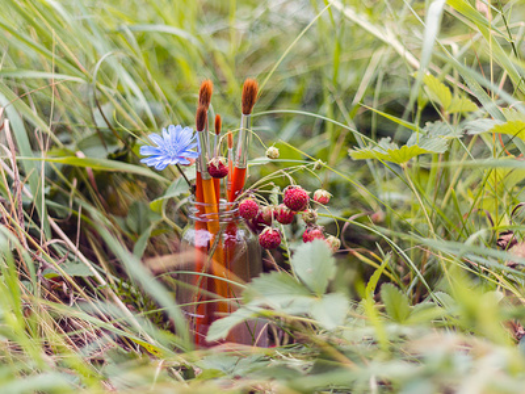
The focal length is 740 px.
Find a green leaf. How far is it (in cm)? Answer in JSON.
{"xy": [104, 166], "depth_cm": 52.5}
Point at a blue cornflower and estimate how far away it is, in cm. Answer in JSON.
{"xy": [171, 147], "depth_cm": 42.9}
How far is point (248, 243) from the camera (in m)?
0.46
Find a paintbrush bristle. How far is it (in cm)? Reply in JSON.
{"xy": [248, 96], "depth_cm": 41.9}
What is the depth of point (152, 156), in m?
0.43
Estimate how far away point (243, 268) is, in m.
0.46
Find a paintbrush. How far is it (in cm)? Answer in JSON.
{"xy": [243, 137], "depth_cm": 43.1}
